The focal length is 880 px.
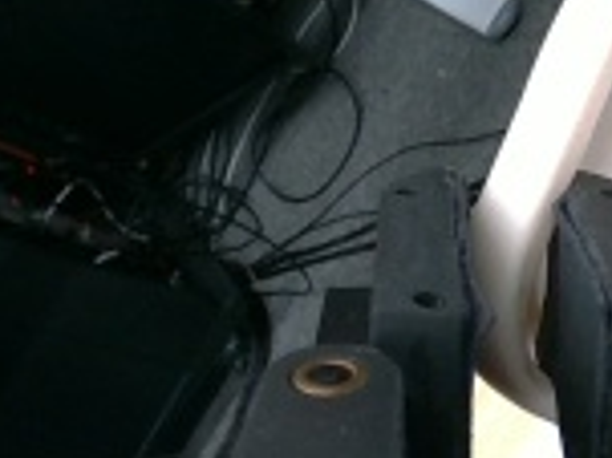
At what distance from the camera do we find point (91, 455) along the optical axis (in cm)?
145.3

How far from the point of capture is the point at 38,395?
138.3cm

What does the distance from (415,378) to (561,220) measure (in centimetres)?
2.7

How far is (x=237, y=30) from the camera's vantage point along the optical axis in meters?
1.582

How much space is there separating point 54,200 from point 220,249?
311 mm

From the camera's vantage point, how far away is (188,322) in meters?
1.493

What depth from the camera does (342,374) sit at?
0.077 meters

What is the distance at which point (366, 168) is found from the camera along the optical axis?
4.818 feet

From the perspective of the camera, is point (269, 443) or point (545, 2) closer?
point (269, 443)

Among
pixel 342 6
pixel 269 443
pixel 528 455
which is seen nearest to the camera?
pixel 269 443

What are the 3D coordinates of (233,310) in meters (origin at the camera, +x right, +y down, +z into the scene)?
(-0.119, 0.139, 1.534)

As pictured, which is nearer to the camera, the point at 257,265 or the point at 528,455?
the point at 528,455

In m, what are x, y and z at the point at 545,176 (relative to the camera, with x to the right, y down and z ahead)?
(0.028, -0.006, 0.100)

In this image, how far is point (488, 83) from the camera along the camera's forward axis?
4.285ft

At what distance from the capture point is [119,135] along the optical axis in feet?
5.671

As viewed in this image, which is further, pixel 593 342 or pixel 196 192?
pixel 196 192

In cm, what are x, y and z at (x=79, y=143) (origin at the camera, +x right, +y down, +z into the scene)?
(-41.3, -15.7, 172.1)

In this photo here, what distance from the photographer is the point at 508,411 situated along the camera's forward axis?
31.1cm

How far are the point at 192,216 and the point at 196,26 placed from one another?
0.393 meters

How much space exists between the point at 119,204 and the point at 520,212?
1678mm

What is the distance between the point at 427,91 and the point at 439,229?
1341 mm

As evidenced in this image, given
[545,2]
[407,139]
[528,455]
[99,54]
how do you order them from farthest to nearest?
[99,54] → [407,139] → [545,2] → [528,455]

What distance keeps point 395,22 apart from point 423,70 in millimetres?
158
